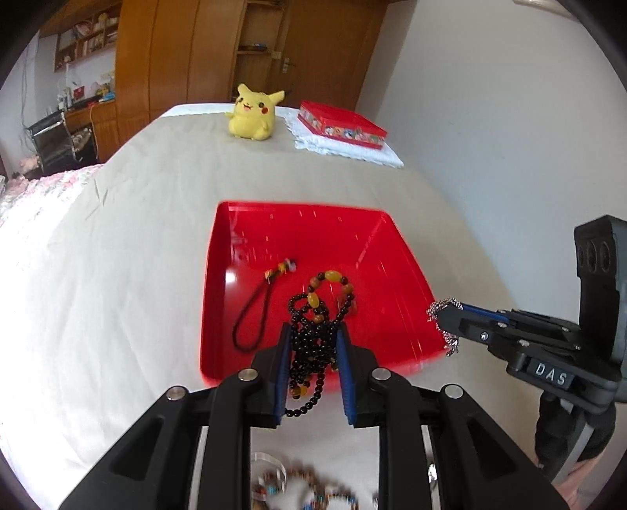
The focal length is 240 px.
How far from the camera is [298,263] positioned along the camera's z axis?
0.34 meters

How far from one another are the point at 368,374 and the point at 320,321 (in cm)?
4.2

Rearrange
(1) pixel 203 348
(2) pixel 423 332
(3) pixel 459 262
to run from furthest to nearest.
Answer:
(3) pixel 459 262 → (2) pixel 423 332 → (1) pixel 203 348

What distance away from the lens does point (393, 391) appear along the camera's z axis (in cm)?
6.8

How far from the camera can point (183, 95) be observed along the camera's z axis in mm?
1403

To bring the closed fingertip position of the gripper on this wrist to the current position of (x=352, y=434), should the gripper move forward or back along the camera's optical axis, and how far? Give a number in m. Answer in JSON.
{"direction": "forward", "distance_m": 0.074}

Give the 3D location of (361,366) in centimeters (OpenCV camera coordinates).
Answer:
(1.9, 3.8, 8.6)

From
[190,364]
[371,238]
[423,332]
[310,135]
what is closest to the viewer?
[190,364]

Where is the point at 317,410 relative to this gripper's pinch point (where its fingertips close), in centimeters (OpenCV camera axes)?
(0.4, 11.3, 8.6)

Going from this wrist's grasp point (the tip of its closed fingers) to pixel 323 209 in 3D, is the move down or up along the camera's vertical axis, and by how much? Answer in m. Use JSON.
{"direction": "up", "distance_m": 0.117}

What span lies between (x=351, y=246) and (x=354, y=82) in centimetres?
265.5

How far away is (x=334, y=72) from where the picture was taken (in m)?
1.95

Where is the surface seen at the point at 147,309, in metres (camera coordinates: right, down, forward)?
(-0.201, 0.051, 0.238)

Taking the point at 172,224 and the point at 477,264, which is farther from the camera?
the point at 477,264

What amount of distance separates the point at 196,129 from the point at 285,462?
2.690ft

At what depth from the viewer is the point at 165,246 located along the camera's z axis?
30.2 centimetres

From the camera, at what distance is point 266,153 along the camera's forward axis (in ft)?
1.80

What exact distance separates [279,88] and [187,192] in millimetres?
2386

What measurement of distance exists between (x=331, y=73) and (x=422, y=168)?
1602 millimetres

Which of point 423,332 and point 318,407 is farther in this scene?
point 423,332

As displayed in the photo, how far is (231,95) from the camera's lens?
154.1cm

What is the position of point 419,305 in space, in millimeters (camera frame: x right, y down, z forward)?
(136, 48, 285)

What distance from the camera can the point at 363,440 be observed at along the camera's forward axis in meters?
0.20

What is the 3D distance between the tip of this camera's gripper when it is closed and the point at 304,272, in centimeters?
20.4

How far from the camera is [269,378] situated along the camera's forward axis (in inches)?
3.07

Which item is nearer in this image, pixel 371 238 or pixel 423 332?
pixel 423 332

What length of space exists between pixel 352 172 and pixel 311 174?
0.416 feet
